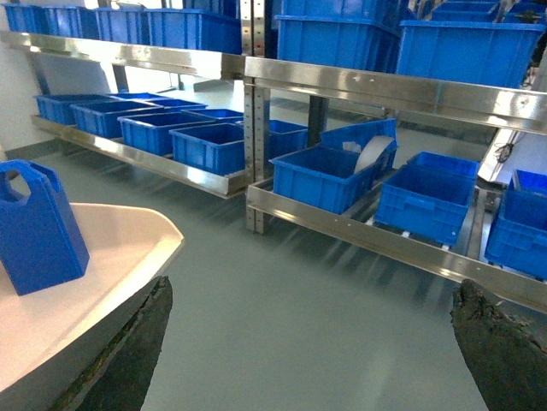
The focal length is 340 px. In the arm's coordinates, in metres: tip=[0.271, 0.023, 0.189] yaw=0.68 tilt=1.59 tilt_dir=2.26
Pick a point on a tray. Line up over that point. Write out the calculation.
Tray: at (103, 258)
Where the gripper would land: below the picture
Offset right in the picture ≈ -0.156 m
Offset up in the picture ≈ 0.151 m
Picture right, in the arm's axes = (cos(yaw), sin(yaw)) = (cos(0.68), sin(0.68)) = (0.778, 0.629)
Picture up, in the arm's axes = (-sin(yaw), cos(yaw)) = (-0.629, 0.778)
Move = offset right × picture right + offset up × picture up = -0.156 × (0.778, 0.629) + 0.151 × (-0.629, 0.778) = (-0.216, 0.019) m
New position = tip + move = (0.271, 0.023) + (-0.216, 0.019) = (0.055, 0.042) m
Distance to move = √((-0.216)² + 0.019²) = 0.217 m
Lined up already (within 0.02 m)? 0.217 ≥ 0.02, so no
